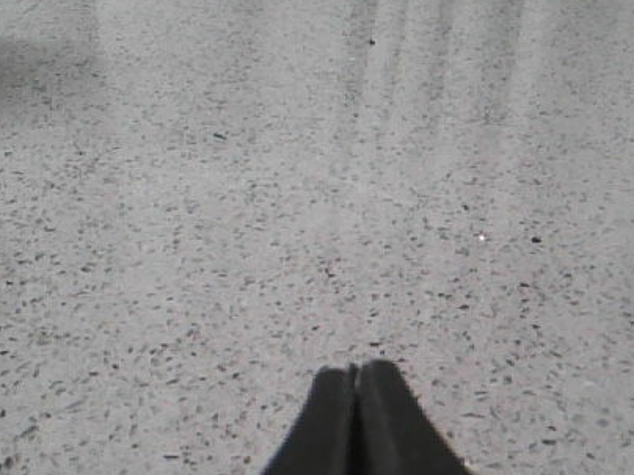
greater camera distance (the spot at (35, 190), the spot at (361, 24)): the spot at (361, 24)
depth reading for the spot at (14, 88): 33.1 cm
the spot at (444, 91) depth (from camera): 33.7 cm
